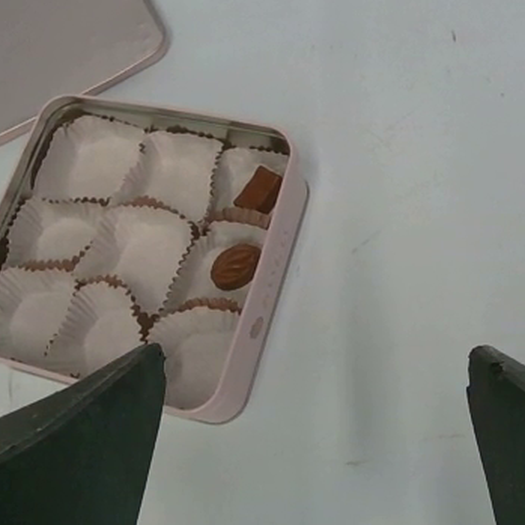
Q1. As seen from the camera, a string stretched from the paper cup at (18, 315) to the gripper would run in which direction, right or left?
A1. Right.

Q2. Which side of the gripper, from the camera's view, would an incorrect description put the paper cup on, right or left?
A2. Right.

